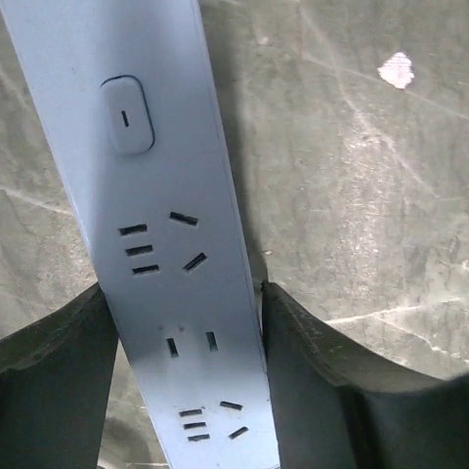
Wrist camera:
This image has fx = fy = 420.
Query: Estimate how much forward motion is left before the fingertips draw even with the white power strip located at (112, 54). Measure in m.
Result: roughly 0.012 meters
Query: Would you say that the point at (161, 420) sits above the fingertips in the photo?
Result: no
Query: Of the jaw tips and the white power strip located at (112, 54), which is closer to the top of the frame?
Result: the white power strip located at (112, 54)
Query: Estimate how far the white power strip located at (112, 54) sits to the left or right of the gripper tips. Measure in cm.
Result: 1.6 centimeters left
